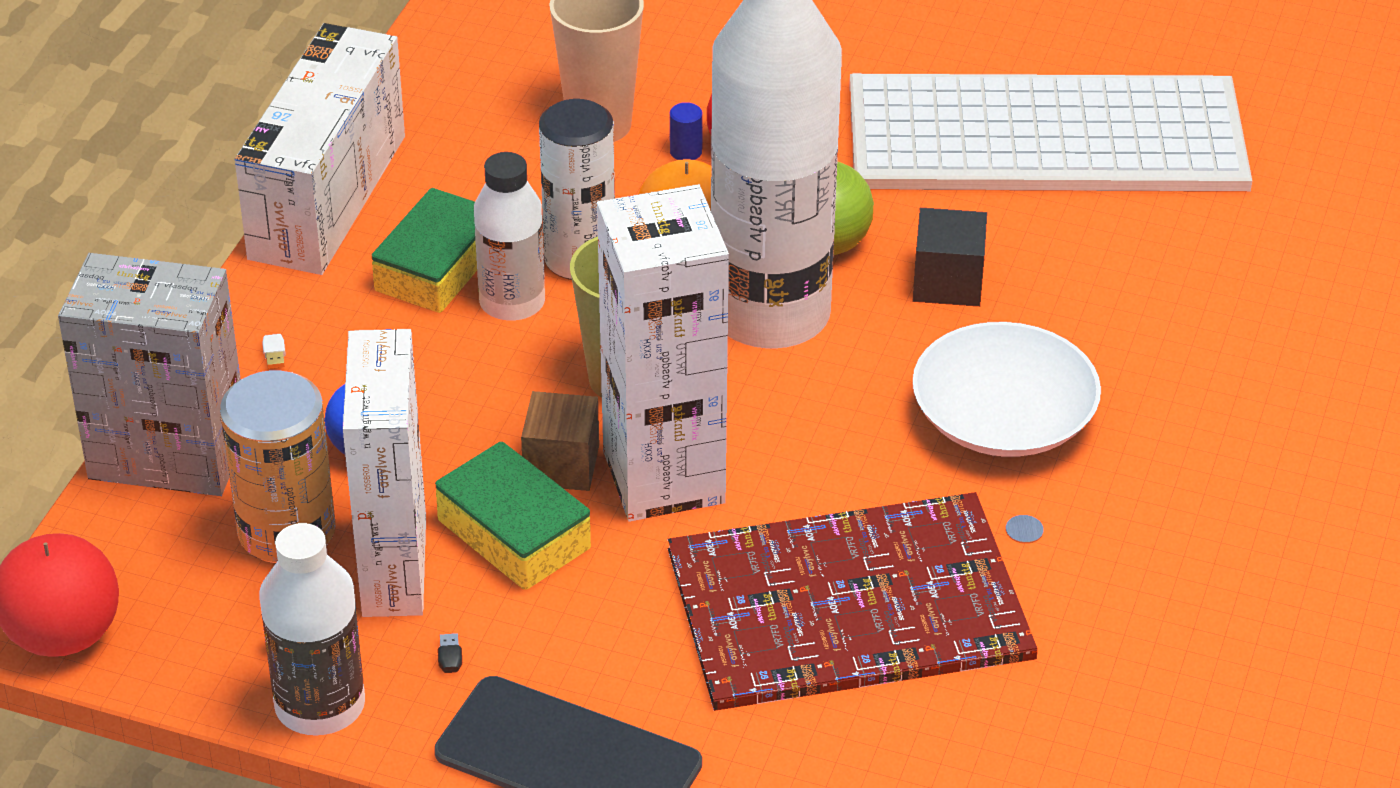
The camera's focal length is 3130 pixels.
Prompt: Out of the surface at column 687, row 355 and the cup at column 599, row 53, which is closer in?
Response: The surface at column 687, row 355.

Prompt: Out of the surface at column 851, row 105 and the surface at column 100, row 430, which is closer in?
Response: The surface at column 100, row 430.

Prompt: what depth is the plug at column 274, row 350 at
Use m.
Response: 2.23 metres.

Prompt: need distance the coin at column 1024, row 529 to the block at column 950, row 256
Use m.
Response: 0.24 metres.

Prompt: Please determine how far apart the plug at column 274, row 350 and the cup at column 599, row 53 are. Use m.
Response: 0.34 metres.

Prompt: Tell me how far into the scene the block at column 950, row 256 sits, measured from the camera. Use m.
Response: 2.25 metres.

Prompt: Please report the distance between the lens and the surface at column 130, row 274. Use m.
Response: 2.07 metres.

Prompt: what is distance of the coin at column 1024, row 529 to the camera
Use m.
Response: 2.11 metres.

